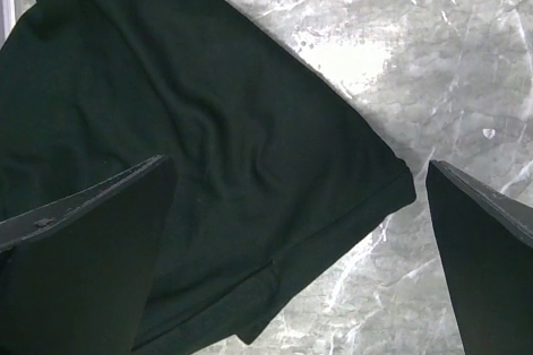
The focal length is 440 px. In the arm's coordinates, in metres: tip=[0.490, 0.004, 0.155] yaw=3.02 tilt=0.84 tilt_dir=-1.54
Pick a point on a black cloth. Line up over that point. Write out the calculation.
Black cloth: pixel (161, 91)
Where the gripper would land: (341, 135)
Gap right in the image: about -0.108 m
Gap up in the image: about 0.025 m
Image right, in the arm's axes = (cos(yaw), sin(yaw)) = (cos(3.02), sin(3.02)) = (-0.993, 0.121)
Image up, in the arm's axes = (-sin(yaw), cos(yaw)) = (-0.121, -0.993)
Move = gap right * image right + gap up * image up = -0.108 * (-0.993, 0.121) + 0.025 * (-0.121, -0.993) = (0.104, -0.038) m
New position = tip + move = (0.490, 0.004) + (0.104, -0.038) = (0.594, -0.034) m
Distance to move = sqrt(0.104^2 + (-0.038)^2) = 0.111 m
Already lined up (within 0.02 m)? 0.111 >= 0.02, so no
